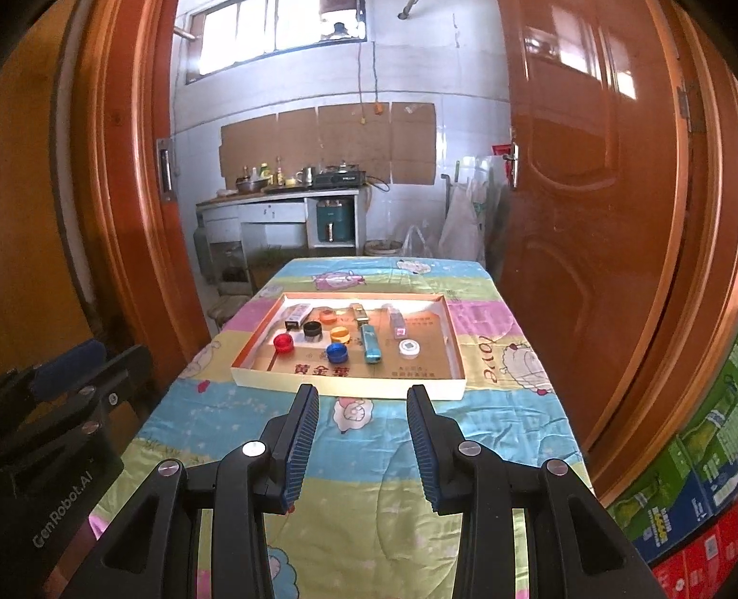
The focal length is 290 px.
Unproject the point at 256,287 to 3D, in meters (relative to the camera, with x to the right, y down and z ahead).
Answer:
(-0.843, -0.100, 2.111)

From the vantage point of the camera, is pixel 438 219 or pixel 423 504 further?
pixel 438 219

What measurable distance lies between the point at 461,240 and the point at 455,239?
0.040m

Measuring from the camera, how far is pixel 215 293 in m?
2.225

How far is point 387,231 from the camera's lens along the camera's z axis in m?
2.275

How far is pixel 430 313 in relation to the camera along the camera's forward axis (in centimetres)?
51.6

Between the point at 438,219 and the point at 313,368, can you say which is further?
the point at 438,219

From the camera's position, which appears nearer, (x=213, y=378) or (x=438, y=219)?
(x=213, y=378)

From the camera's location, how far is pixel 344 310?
0.540 m

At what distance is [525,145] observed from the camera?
2.778 feet

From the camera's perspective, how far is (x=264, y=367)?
395mm

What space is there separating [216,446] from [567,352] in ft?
2.658

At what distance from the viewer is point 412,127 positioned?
1936 millimetres

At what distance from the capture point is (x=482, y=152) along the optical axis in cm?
195.1

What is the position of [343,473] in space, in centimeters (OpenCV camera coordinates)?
(-2.5, 16.8, 25.0)

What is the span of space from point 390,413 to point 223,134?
2.683 metres

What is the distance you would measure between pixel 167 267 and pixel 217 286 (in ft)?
6.888
